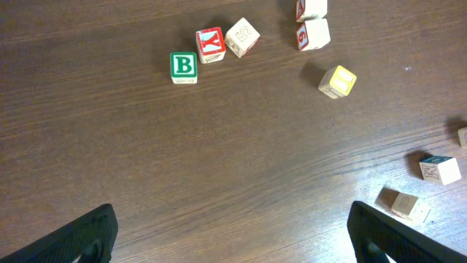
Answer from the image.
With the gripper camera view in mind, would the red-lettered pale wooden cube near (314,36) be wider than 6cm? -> No
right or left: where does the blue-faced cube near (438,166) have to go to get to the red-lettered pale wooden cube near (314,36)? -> Left
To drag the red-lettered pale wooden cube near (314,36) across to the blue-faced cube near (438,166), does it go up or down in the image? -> Down
